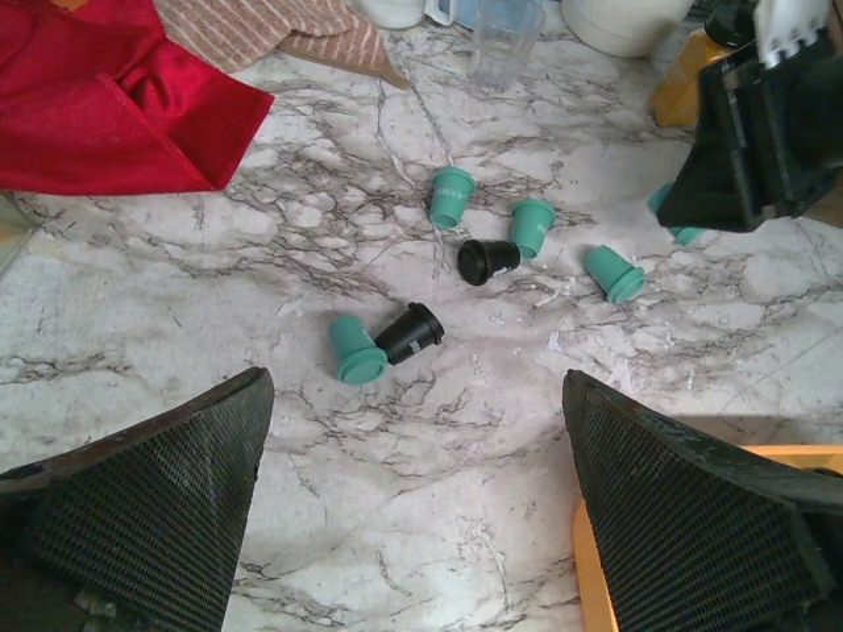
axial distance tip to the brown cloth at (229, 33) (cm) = 41
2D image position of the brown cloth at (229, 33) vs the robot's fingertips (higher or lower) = higher
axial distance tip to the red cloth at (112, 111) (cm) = 27
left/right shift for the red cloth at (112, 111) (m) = 0.22 to the left
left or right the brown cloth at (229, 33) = left
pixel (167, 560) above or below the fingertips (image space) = below
